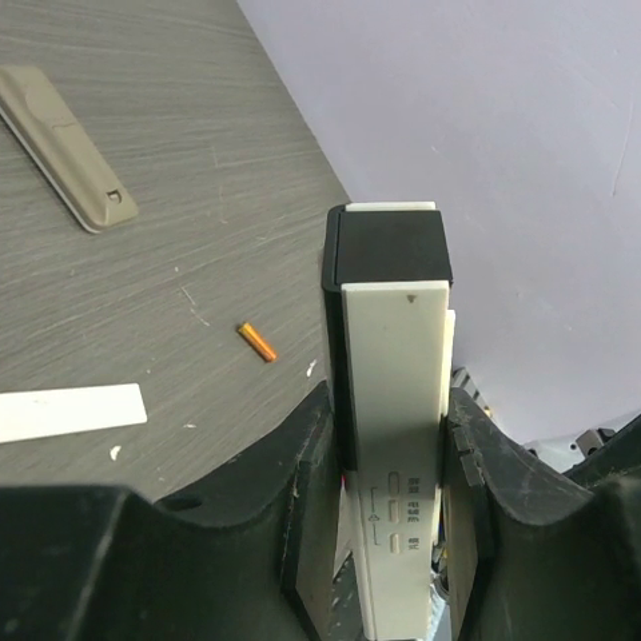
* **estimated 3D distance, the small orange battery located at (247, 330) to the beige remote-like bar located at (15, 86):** 25 centimeters
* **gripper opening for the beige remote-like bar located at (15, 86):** 4 centimeters
